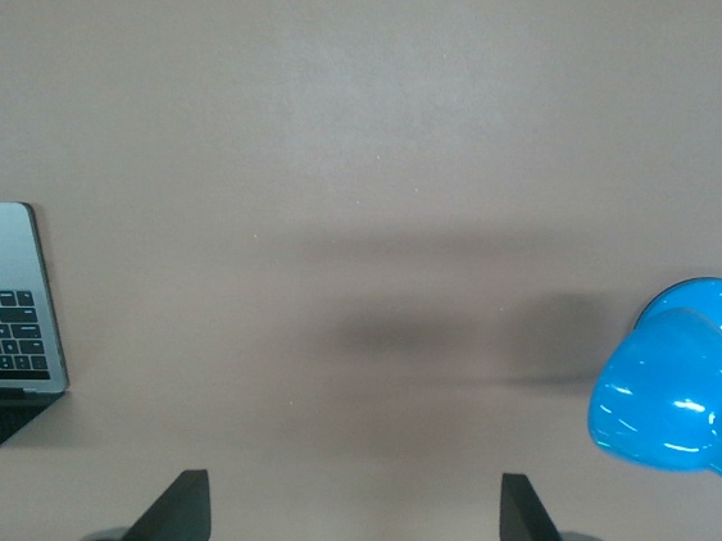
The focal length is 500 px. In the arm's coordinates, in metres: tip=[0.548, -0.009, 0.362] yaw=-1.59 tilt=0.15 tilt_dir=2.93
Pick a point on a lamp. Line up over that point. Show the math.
Lamp: at (679, 404)
Spot straight below the gripper: (388, 271)
Error right in the picture ≈ 0.182 m
Error up in the picture ≈ -0.038 m
Picture right, in the arm's axes = (cos(yaw), sin(yaw)) = (cos(-1.59), sin(-1.59)) = (-0.019, -1.000)
Picture up, in the arm's axes = (-sin(yaw), cos(yaw)) = (1.000, -0.019)
Move = error right · picture right + error up · picture up = 0.182 · (-0.019, -1.000) + (-0.038) · (1.000, -0.019) = (-0.041, -0.181) m
New position = tip + move = (0.548, -0.009) + (-0.041, -0.181) = (0.507, -0.190) m
Distance to move = √((-0.041)² + (-0.181)²) = 0.186 m
Lined up to begin with (within 0.02 m)? 0.186 ≥ 0.02, so no
